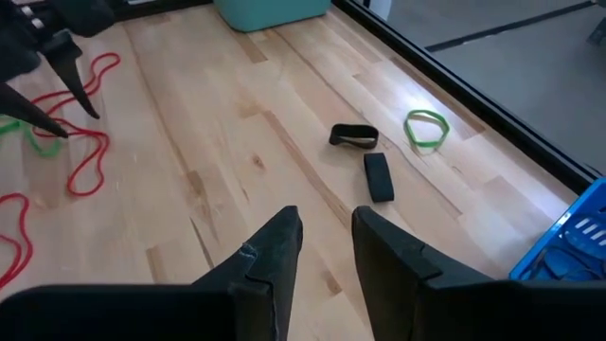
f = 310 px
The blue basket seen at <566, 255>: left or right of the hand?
right
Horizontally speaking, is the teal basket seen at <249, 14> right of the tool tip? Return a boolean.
false
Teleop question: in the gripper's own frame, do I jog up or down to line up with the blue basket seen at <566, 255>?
down
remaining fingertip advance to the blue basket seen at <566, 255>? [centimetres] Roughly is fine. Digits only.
13
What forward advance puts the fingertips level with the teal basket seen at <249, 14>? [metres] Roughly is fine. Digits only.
0.41
